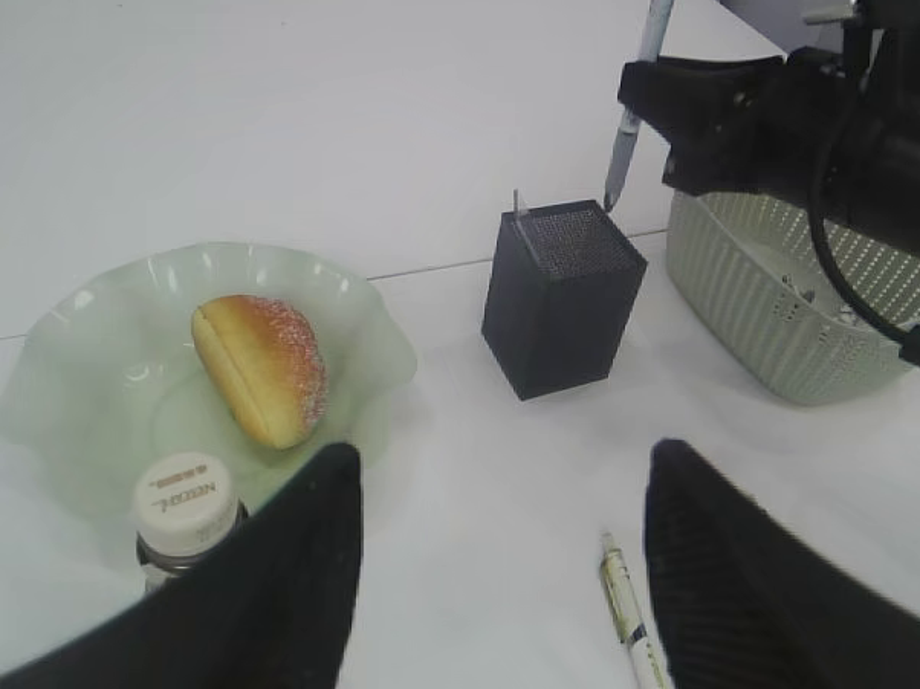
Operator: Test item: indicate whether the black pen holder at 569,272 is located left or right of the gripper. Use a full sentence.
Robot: The black pen holder at 569,272 is positioned to the gripper's right.
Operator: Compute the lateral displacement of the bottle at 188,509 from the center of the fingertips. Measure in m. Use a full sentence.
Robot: Compared with the fingertips, the bottle at 188,509 sits off to the side by 0.102 m left.
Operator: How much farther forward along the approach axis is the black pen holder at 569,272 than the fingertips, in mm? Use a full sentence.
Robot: Measured along the approach axis, the fingertips are short of the black pen holder at 569,272 by 322 mm.
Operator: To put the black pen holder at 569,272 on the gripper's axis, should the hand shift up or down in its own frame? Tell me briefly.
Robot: Shift down.
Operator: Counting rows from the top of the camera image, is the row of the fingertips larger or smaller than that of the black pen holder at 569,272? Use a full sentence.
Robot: The row number is larger for the fingertips.
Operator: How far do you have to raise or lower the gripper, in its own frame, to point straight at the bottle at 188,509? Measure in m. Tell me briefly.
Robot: The gripper should go 0.081 m down.
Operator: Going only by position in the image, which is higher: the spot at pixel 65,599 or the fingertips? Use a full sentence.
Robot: The fingertips are higher in the image.
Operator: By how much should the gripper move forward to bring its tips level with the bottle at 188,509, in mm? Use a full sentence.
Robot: The forward distance from the fingertips along the gripper's axis to the bottle at 188,509 is 104 mm.
